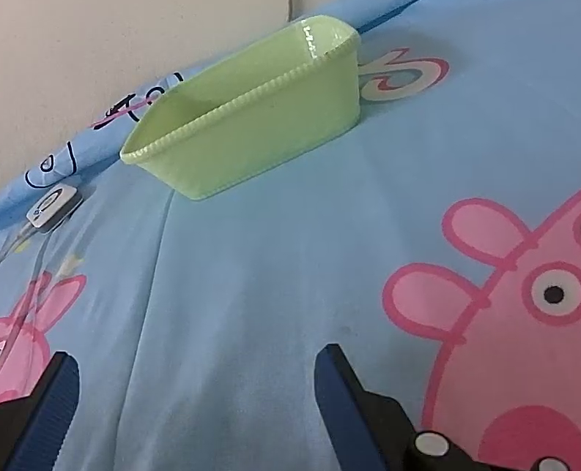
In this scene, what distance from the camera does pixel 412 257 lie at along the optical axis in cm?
17.8

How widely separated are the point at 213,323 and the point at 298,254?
0.166 ft

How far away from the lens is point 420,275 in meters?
0.169

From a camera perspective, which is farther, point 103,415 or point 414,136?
point 414,136

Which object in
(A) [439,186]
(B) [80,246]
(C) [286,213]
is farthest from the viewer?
(B) [80,246]

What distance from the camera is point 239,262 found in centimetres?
22.7

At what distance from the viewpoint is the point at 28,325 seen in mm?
276

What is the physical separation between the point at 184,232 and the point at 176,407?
0.134 metres

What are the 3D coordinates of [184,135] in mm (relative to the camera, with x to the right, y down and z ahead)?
(-62, -60, 257)

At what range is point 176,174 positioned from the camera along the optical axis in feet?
0.931

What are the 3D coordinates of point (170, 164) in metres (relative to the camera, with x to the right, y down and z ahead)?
(-0.075, -0.046, 0.275)

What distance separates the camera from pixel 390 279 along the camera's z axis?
0.175 metres

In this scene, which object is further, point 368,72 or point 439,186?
point 368,72

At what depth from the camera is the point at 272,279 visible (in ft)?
0.675

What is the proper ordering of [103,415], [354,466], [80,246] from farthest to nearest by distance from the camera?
1. [80,246]
2. [103,415]
3. [354,466]

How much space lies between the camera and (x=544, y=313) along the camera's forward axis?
0.430 feet

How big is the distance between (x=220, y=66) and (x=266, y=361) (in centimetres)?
31.5

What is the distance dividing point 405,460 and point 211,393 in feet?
0.349

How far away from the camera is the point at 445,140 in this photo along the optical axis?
0.229m

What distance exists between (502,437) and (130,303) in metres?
0.202

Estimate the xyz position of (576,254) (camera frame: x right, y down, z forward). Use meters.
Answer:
(0.105, 0.006, 0.139)

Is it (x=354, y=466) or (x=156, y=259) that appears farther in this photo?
(x=156, y=259)

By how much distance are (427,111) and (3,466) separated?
0.877 ft
